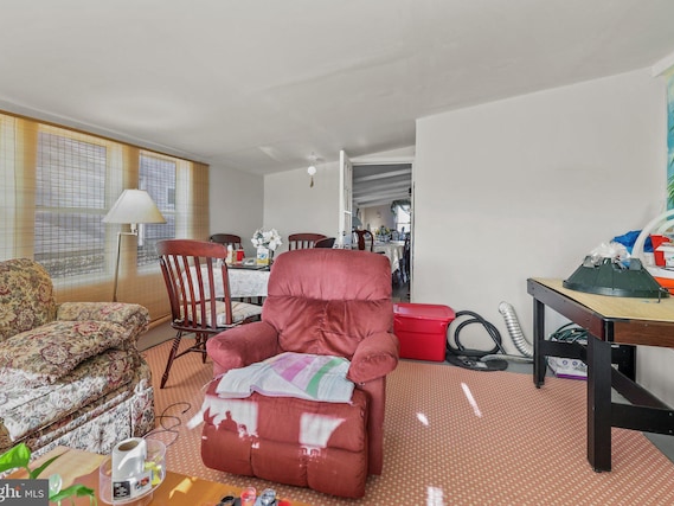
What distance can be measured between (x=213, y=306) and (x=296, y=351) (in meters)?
0.78

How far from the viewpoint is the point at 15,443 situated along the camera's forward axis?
139cm

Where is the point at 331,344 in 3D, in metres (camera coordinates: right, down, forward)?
(-0.03, 0.50, 1.96)

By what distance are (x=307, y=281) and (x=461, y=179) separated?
2134 millimetres

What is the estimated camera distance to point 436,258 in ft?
11.9

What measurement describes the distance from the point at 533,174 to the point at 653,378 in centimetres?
181

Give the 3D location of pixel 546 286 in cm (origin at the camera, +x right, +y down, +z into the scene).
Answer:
(135, 21, 228)

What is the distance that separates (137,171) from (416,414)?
346cm

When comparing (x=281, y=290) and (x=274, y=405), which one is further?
(x=281, y=290)

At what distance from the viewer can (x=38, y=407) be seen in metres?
1.45

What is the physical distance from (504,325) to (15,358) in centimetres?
343

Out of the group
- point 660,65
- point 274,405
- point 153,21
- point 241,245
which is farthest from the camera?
point 241,245

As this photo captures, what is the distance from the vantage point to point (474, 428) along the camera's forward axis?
203cm

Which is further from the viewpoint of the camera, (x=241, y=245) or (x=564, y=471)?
(x=241, y=245)

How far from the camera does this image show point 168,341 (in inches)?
139

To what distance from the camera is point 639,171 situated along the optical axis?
289 centimetres

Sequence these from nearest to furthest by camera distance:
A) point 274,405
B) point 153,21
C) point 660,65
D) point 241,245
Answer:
point 274,405, point 153,21, point 660,65, point 241,245

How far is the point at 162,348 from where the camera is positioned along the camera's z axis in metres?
3.31

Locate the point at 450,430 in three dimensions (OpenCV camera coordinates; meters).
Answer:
(0.64, 1.00, 2.00)

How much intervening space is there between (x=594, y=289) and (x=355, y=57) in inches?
79.2

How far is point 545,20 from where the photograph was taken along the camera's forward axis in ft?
6.78

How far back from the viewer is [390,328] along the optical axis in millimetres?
1946

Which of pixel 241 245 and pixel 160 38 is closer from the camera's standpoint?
pixel 160 38
